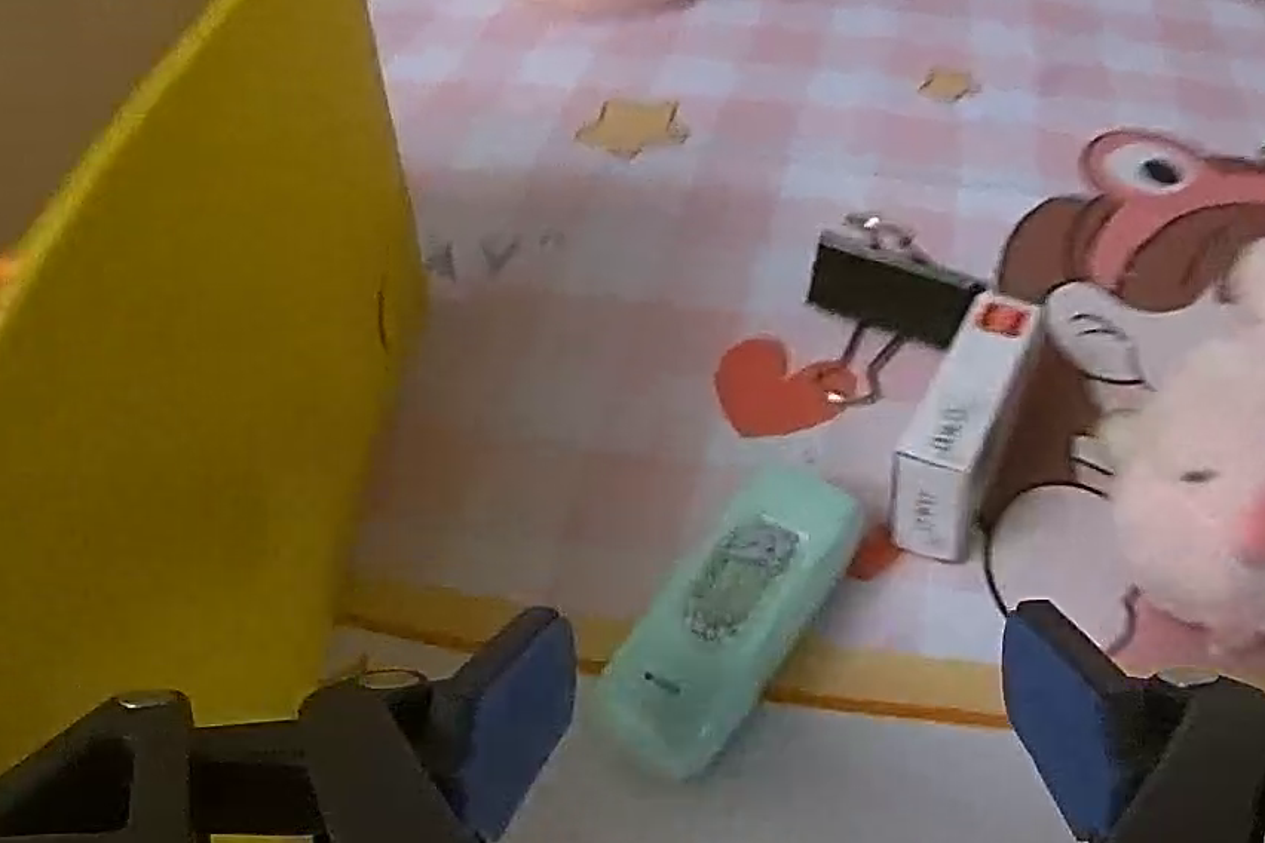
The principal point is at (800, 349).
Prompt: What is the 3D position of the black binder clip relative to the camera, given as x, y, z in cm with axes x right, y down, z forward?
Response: (2.4, -1.9, 28.0)

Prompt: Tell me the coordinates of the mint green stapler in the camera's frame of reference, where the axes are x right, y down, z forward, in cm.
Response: (-1.2, 4.7, 20.5)

